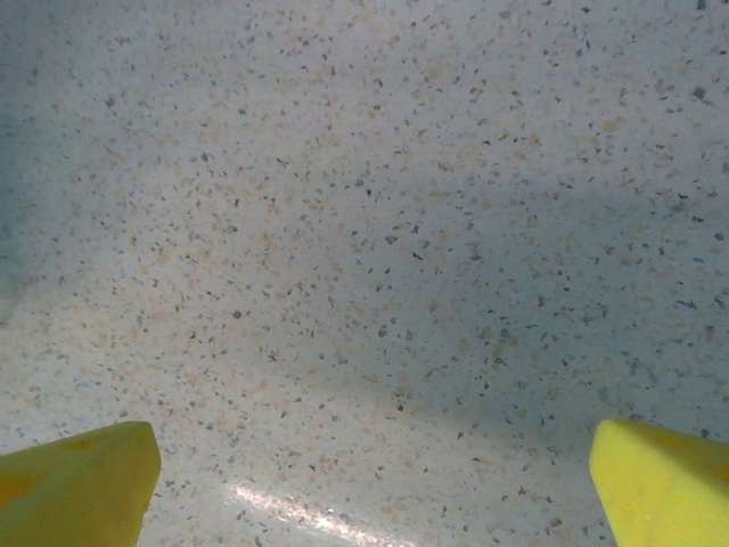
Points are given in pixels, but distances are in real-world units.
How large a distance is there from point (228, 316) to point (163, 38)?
14.7 centimetres

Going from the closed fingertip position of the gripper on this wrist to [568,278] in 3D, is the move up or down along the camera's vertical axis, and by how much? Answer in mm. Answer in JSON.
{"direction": "up", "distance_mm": 34}

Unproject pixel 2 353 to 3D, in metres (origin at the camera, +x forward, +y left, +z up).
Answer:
(0.225, 0.185, -0.039)

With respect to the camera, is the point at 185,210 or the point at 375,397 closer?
the point at 375,397

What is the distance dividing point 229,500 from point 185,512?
0.86 inches

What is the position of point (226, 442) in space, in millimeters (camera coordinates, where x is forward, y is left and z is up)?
(177, 56, -66)

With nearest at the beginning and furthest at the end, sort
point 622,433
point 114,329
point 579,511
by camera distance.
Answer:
point 622,433 → point 579,511 → point 114,329

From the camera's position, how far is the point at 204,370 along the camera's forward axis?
185mm

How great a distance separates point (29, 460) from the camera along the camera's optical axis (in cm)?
7.4

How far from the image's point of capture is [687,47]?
0.145 meters

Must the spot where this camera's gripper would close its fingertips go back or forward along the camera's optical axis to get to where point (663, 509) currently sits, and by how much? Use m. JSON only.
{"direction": "back", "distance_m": 0.021}

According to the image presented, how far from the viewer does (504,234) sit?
0.155 m

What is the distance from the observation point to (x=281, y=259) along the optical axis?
0.181m

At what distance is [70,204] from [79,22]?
105mm

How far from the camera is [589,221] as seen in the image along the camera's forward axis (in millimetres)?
147

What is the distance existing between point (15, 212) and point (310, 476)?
0.698ft

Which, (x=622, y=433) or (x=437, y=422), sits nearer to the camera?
(x=622, y=433)

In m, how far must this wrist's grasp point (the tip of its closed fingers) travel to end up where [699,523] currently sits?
0.055

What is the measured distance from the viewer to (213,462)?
0.584 ft

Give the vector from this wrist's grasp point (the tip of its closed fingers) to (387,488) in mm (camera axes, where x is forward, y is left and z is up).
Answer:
(62, -6, -39)

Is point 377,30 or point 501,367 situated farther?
point 377,30

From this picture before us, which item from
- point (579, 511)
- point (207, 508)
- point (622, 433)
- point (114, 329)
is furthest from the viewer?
point (114, 329)

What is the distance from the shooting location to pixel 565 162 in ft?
0.499

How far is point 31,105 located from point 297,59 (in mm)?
165

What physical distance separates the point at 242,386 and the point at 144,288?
0.068 m

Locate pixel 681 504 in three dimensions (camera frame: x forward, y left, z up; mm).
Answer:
(68, -49, -35)

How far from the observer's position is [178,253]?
198mm
